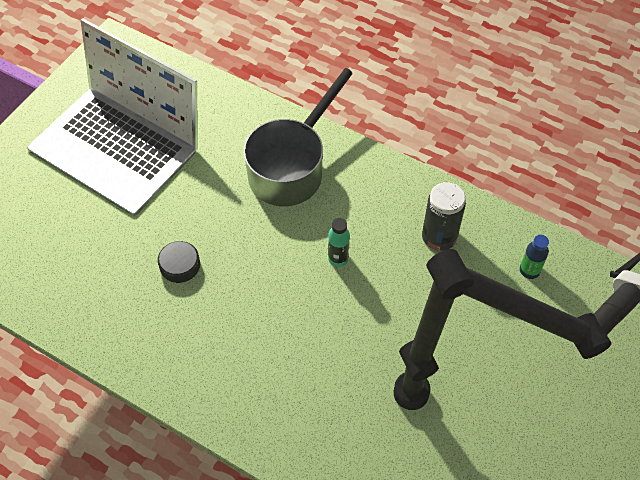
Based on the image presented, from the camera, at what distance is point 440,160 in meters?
3.099

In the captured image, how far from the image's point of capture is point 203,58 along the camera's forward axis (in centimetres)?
335.3

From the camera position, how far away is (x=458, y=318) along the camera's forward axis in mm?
1805

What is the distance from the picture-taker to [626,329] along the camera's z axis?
5.879 feet

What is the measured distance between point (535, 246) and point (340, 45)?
1818 millimetres

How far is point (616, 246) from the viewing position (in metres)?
2.914

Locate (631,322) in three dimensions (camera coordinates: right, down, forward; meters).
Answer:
(0.626, 0.166, 1.800)

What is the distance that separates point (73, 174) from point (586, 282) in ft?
3.701

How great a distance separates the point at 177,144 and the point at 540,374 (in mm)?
935

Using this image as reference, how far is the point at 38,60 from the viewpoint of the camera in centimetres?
334.7

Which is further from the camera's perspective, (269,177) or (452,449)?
(269,177)

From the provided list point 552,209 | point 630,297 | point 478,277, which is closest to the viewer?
point 478,277

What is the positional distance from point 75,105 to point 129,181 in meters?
0.265

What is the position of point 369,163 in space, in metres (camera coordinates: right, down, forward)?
(0.111, -0.172, 2.012)

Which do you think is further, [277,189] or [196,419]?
[277,189]

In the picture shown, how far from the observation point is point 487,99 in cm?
324.6

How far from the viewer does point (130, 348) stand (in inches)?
69.66
